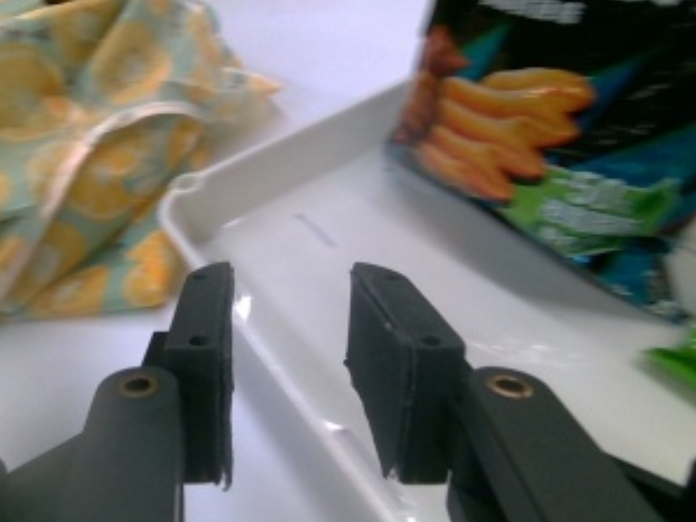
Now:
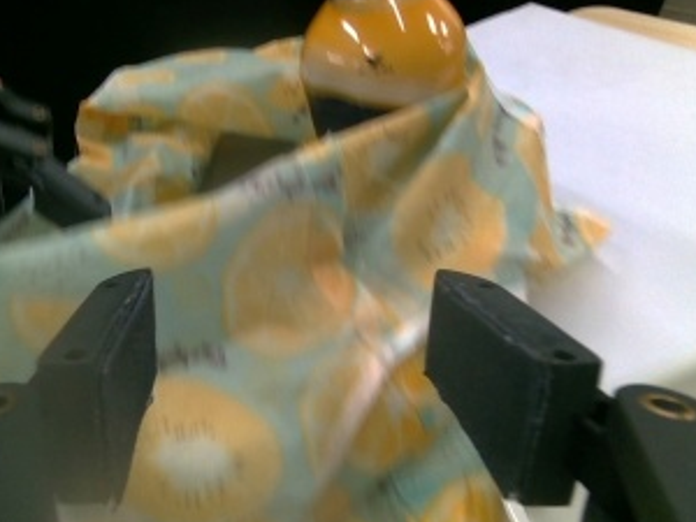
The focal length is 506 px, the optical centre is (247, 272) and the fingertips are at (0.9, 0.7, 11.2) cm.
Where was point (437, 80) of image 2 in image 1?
out of view
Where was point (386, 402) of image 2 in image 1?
[93, 169]
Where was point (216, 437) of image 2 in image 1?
out of view
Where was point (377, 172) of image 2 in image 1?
[83, 33]
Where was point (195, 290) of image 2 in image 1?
out of view
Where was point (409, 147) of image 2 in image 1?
[105, 18]
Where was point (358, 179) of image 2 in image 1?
[67, 35]
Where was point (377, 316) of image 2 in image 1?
[84, 121]
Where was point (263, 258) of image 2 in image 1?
[0, 78]
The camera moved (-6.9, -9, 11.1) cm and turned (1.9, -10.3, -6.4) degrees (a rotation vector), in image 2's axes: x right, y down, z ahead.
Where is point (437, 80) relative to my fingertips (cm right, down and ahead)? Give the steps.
Same point in image 1: out of view, so can't triangulate
Depth ≈ 17.0 cm
Right of the camera = (x - centre x) * depth / focal length = (437 - 247) * 17.0 / 506 = 6.4 cm
Down from the camera = (y - centre y) * depth / focal length = (80 - 272) * 17.0 / 506 = -6.5 cm
From the fingertips = (right, down, depth) - fingertips = (6.4, -6.5, 17.0) - (0.9, 0.7, 11.2) = (5.5, -7.2, 5.8) cm
Between the fingers? no
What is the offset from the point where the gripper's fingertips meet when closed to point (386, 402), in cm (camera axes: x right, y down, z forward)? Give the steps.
Same point in image 1: (93, 169)
Lens distortion: small
Corrected for the turn = (93, 169) rotated by (-1.9, 10.3, 6.4) degrees = (200, 179)
Shift in y = 179 - 402 = -223 px
Pixels from centre = 179 - 272 = -93 px
Depth = (focal length * move down - pixels from centre * move ahead) / shift = (506 * (-9) - (-93) * 11.1) / (-223) = (-4554 - (-1032.3)) / (-223) = -3521.7 / (-223) = 15.8 cm
Right of the camera = (x - centre x) * depth / focal length = (386 - 247) * 15.8 / 506 = 4.3 cm
Down from the camera = (y - centre y) * depth / focal length = (402 - 272) * 15.8 / 506 = 4.1 cm
From the fingertips = (right, down, depth) - fingertips = (4.3, 4.1, 15.8) - (0.9, 0.7, 11.2) = (3.4, 3.4, 4.6) cm
Between the fingers? no
